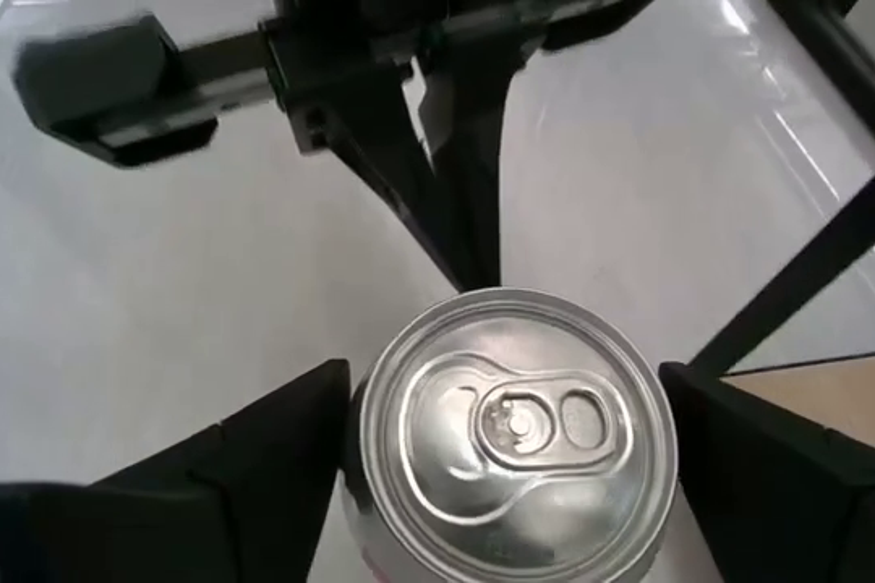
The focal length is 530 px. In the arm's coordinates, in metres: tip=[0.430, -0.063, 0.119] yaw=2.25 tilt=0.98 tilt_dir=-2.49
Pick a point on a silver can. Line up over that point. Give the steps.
Silver can: at (509, 483)
Spot straight below the gripper: (508, 384)
Error right in the picture ≈ -0.002 m
Error up in the picture ≈ -0.024 m
Picture right, in the arm's axes = (cos(yaw), sin(yaw)) = (cos(2.25), sin(2.25)) = (-0.628, 0.778)
Picture up, in the arm's axes = (-sin(yaw), cos(yaw)) = (-0.778, -0.628)
Move = error right · picture right + error up · picture up = -0.002 · (-0.628, 0.778) + (-0.024) · (-0.778, -0.628) = (0.020, 0.014) m
Goal = tip + move = (0.430, -0.063) + (0.020, 0.014) = (0.450, -0.049) m
Length of the move = √(0.020² + 0.014²) = 0.024 m
Lined up to begin with (within 0.02 m)? 0.024 ≥ 0.02, so no
